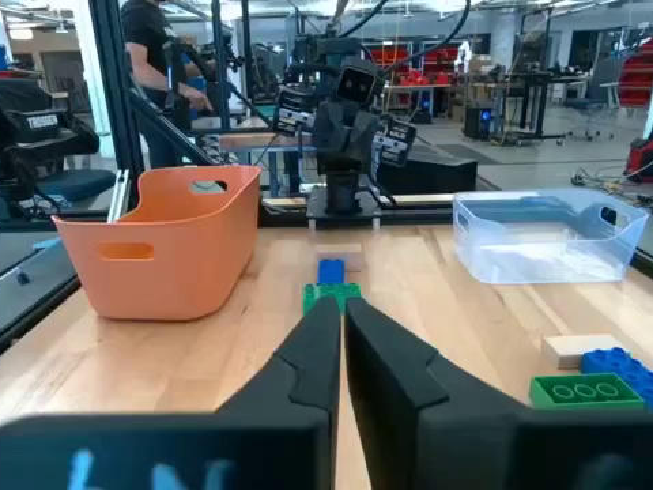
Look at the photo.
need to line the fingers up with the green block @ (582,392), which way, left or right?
right
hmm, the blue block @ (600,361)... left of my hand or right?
right
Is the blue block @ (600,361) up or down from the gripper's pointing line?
down
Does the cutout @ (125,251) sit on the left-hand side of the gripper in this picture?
yes
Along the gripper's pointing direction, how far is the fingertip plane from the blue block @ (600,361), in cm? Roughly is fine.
19cm
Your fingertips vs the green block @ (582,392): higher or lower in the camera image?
higher
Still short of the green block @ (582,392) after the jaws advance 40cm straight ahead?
no
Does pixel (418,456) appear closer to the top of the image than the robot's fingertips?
no
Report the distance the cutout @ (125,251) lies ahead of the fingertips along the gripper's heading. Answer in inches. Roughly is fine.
13in
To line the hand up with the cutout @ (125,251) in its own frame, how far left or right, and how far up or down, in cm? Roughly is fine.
left by 20cm, down by 11cm
